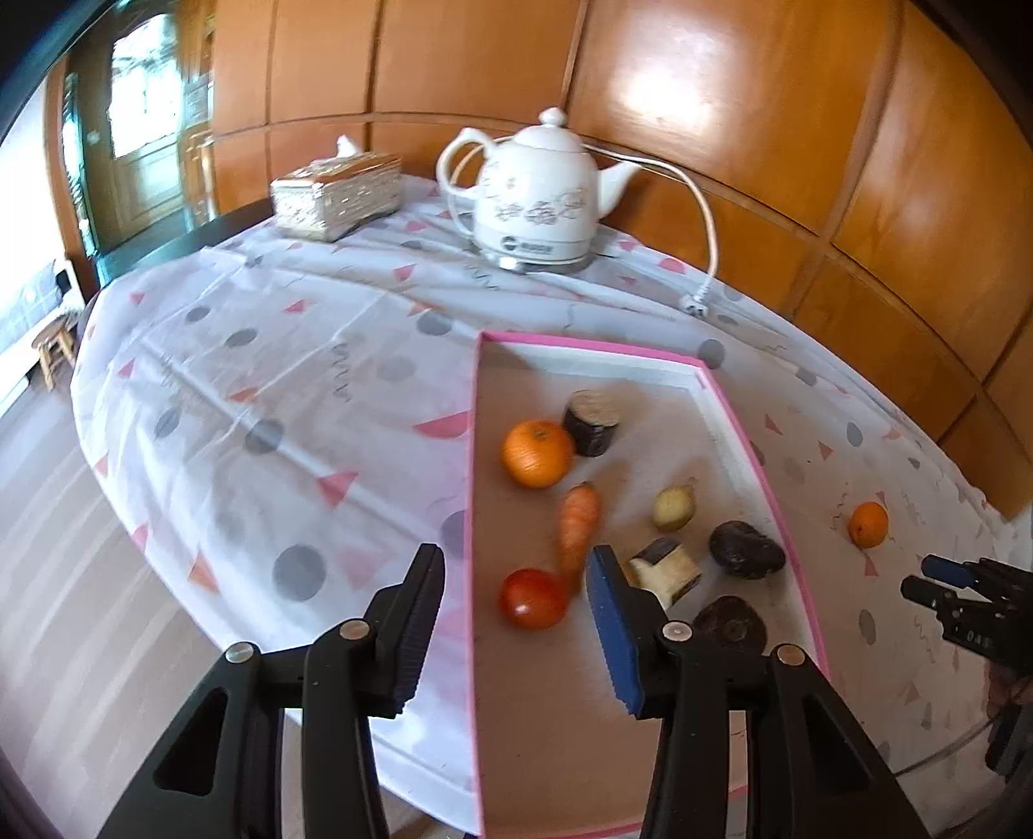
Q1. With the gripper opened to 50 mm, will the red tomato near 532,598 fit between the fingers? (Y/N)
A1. Y

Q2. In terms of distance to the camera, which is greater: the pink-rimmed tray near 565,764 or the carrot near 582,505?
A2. the carrot

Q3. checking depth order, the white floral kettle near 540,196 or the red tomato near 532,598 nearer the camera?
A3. the red tomato

